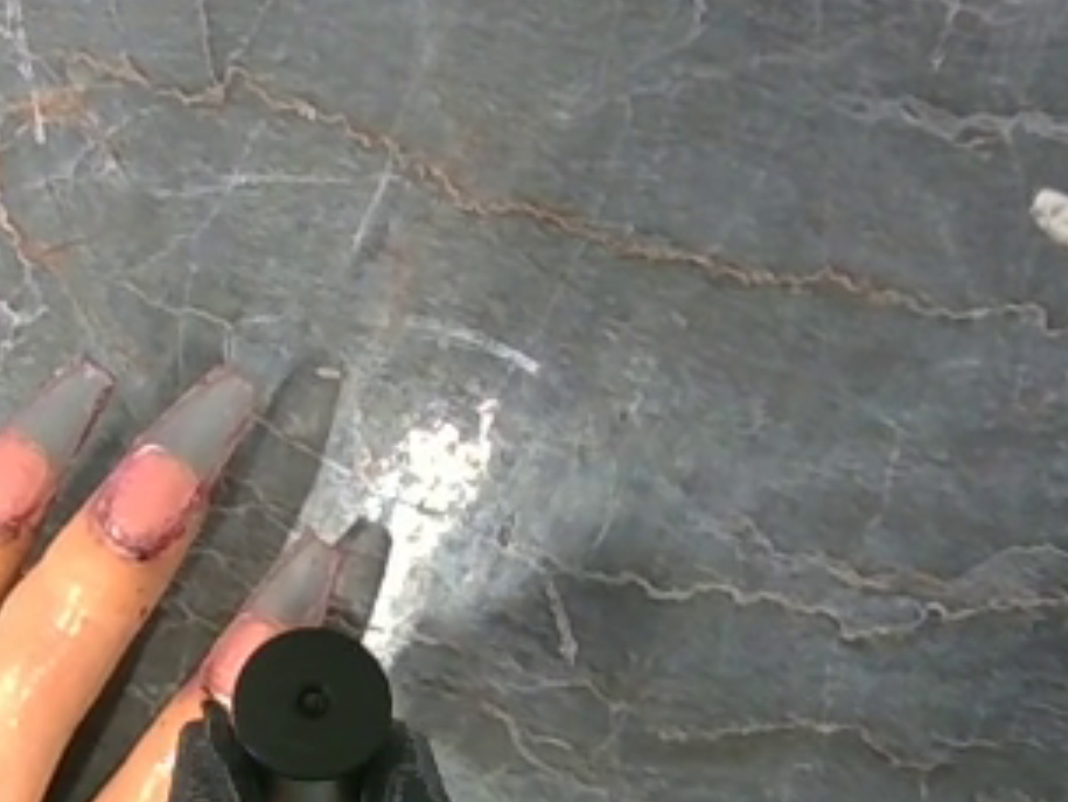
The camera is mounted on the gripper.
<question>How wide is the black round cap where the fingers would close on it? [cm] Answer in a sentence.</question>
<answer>The black round cap is roughly 1.5 centimetres across.</answer>
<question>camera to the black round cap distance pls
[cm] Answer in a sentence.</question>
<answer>The depth of the black round cap is 12.8 centimetres.</answer>
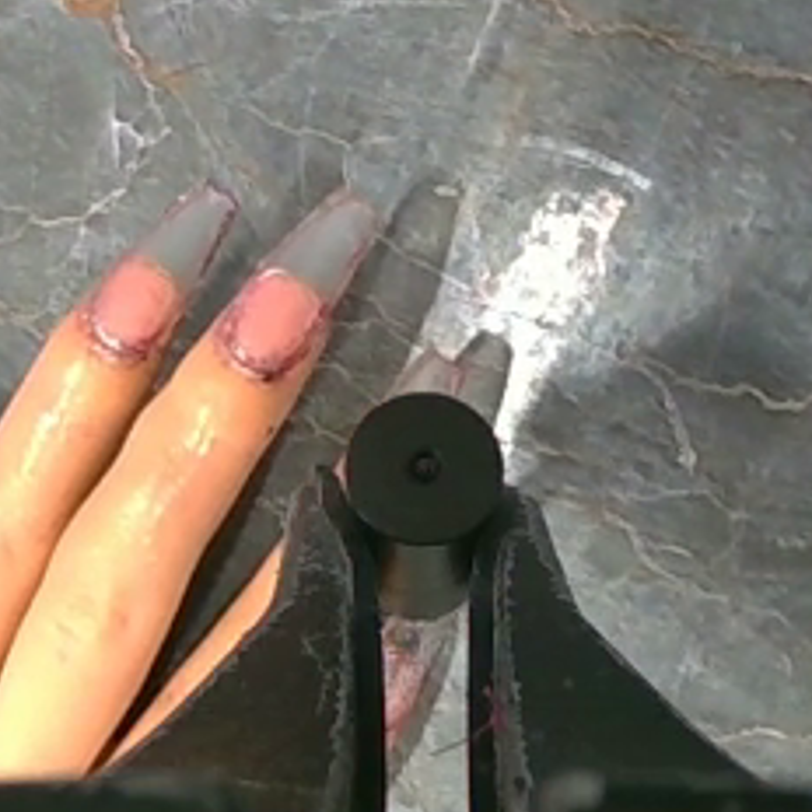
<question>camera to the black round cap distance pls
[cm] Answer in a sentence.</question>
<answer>The depth of the black round cap is 13.0 centimetres.</answer>
